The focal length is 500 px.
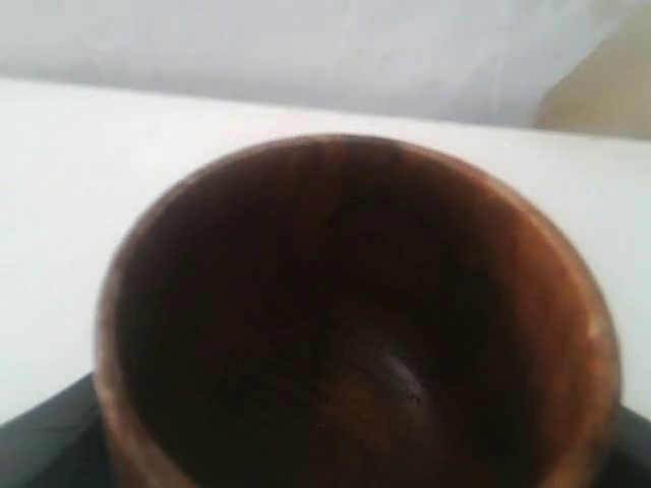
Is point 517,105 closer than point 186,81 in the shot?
Yes

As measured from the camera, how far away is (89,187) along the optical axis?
0.420m

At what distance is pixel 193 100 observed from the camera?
50.9cm

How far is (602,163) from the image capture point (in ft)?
1.310

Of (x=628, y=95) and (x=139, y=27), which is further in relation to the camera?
(x=139, y=27)

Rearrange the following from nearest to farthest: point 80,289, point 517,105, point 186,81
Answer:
1. point 80,289
2. point 517,105
3. point 186,81

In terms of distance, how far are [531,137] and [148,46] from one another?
1.166ft

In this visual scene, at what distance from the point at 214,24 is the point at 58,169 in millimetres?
184

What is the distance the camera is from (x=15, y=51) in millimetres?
522

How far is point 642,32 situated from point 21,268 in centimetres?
46.4

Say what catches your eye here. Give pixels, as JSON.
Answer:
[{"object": "small wood cup", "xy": [346, 304]}]

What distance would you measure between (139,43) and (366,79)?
0.712 feet

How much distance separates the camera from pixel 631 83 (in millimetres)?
380

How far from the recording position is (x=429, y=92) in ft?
1.403

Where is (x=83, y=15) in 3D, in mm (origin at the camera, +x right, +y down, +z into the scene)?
(-221, -190, 466)

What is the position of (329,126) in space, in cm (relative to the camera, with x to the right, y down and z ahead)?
(0.4, -8.8, 46.2)

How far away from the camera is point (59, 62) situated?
1.701 ft

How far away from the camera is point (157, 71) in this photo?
493 mm
